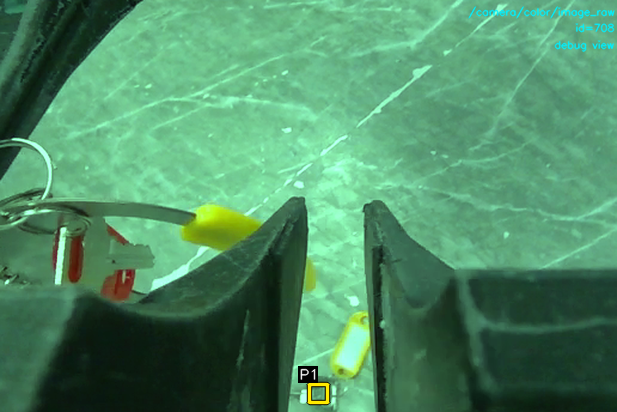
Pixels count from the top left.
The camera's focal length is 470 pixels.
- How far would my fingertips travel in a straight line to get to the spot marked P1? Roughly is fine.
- 24 centimeters.
